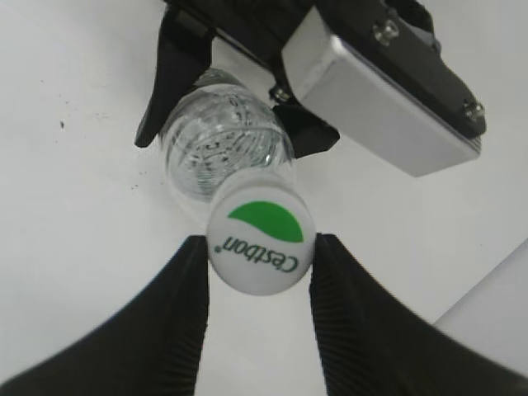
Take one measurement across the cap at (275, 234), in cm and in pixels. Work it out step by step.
True span ≈ 3.0 cm
Endpoints: (208, 224), (315, 240)
Span in the image = √((315 - 208)² + (240 - 224)²) = 108 px
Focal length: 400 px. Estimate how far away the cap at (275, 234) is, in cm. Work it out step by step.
Depth = focal length · true span / span in the image = 400 · 3.0 / 108 = 11.1 cm
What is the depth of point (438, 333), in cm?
7.2
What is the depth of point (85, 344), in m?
0.069
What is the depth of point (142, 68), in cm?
25.7
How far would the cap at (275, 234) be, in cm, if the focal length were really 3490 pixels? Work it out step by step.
Depth = focal length · true span / span in the image = 3490 · 3.0 / 108 = 96.9 cm
